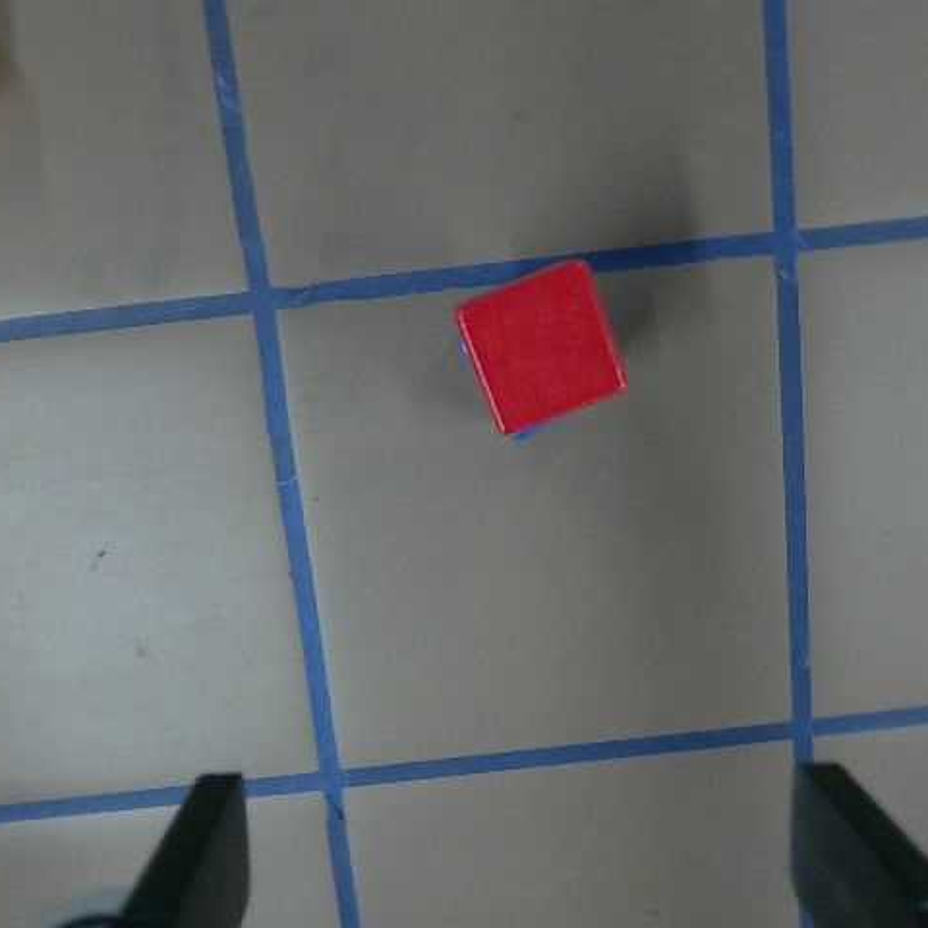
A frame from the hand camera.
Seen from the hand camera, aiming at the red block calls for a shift up.
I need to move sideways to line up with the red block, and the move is 2.1 cm right.
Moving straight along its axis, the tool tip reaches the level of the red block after 16.8 cm.
